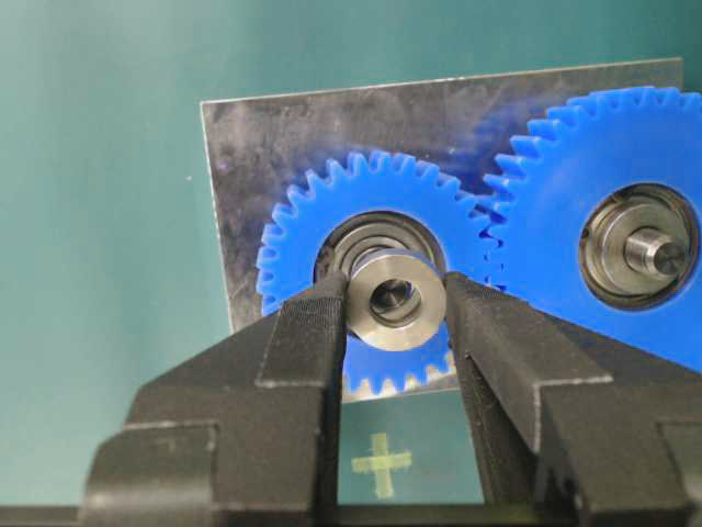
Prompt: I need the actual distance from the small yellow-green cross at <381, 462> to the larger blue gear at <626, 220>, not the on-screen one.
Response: The small yellow-green cross at <381, 462> and the larger blue gear at <626, 220> are 13.2 cm apart.

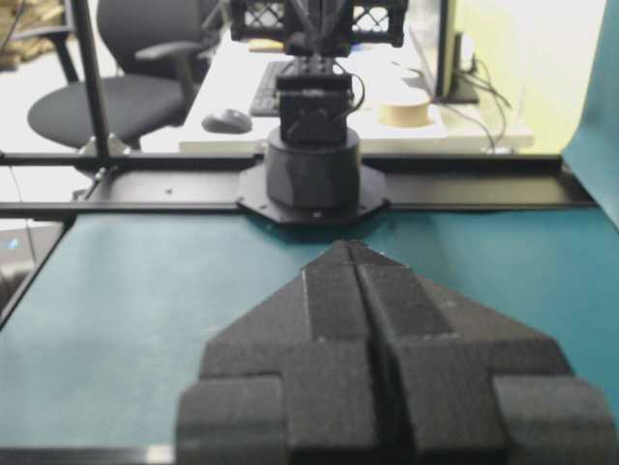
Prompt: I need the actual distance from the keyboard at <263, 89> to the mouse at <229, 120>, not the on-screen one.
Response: The keyboard at <263, 89> and the mouse at <229, 120> are 19.7 cm apart.

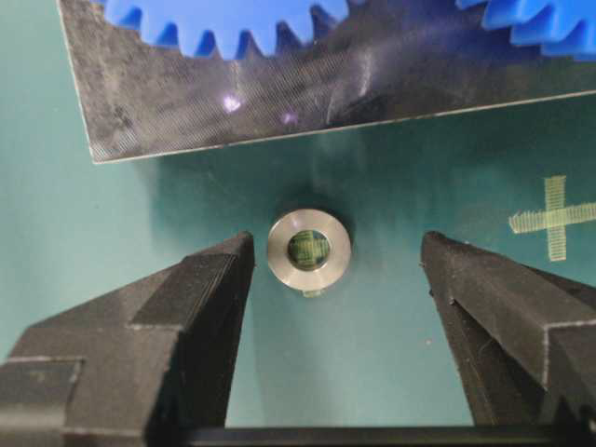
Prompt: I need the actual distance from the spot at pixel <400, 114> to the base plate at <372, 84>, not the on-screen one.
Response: The spot at pixel <400, 114> and the base plate at <372, 84> are 0.9 cm apart.

